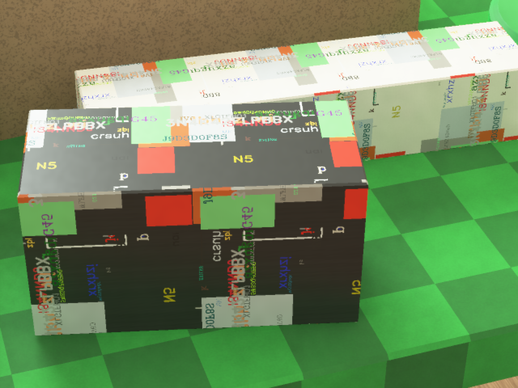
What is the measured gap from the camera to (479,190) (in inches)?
22.51

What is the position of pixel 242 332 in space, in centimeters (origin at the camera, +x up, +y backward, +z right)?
(-5.4, -49.3, -0.7)

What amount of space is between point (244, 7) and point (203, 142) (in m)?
0.16

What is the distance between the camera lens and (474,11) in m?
0.71

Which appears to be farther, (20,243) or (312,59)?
(312,59)

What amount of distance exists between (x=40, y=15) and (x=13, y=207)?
0.09m

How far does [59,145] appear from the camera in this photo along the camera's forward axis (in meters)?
0.48

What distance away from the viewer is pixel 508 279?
521 mm

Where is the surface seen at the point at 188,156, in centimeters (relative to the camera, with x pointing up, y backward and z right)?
(1.4, -47.1, -2.7)

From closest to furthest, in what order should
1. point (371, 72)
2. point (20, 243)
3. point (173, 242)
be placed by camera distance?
point (173, 242), point (20, 243), point (371, 72)

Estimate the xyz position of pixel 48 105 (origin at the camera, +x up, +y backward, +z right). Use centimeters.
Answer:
(4.2, -60.1, -10.0)

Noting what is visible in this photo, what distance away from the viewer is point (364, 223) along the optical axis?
1.538ft

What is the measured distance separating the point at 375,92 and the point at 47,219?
0.18 m

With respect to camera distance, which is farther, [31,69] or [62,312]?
[31,69]

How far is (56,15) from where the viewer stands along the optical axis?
0.58 m

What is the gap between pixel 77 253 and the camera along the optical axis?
18.39 inches

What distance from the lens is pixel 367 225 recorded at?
21.65 inches

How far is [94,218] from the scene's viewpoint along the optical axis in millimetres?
458

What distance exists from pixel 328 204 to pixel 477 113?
0.507 feet

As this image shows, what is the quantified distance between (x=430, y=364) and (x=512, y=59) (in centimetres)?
16.8

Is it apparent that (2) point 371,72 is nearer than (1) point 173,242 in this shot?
No

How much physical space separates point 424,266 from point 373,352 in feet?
0.19

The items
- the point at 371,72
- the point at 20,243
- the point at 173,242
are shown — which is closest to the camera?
the point at 173,242
